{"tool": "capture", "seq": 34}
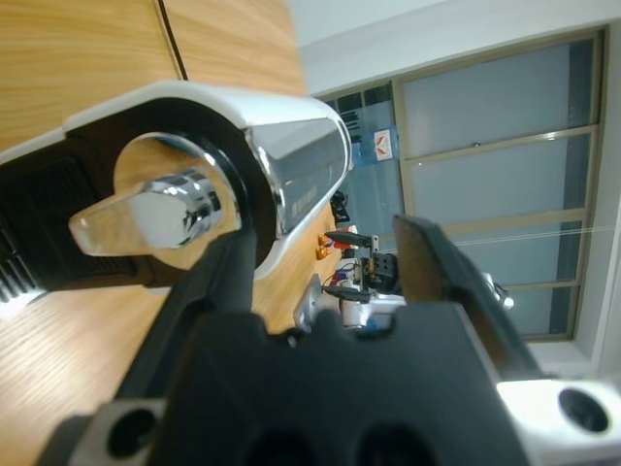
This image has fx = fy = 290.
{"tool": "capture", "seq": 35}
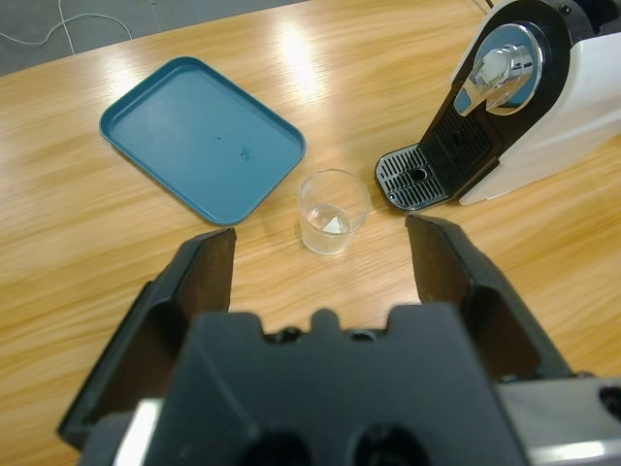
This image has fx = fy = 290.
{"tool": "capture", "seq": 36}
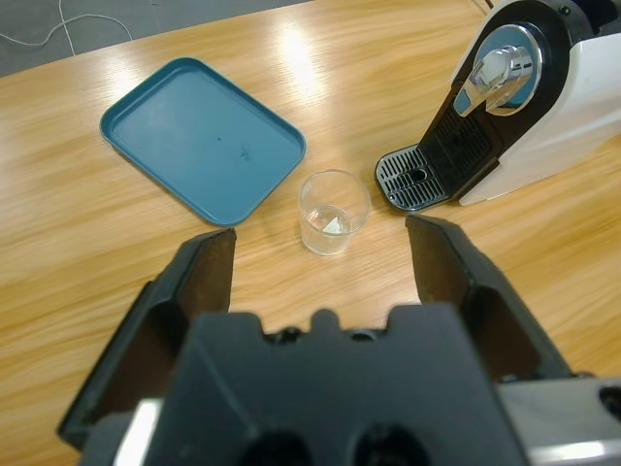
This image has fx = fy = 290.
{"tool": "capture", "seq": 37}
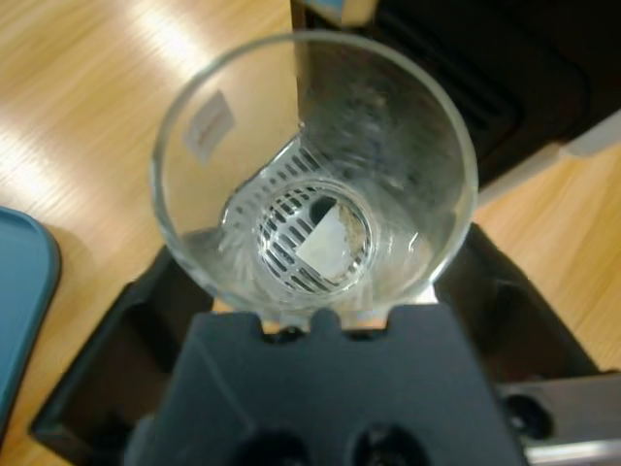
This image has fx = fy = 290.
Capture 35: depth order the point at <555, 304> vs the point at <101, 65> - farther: point at <101, 65>
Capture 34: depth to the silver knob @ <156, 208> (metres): 0.11
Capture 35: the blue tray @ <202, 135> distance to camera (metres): 0.38
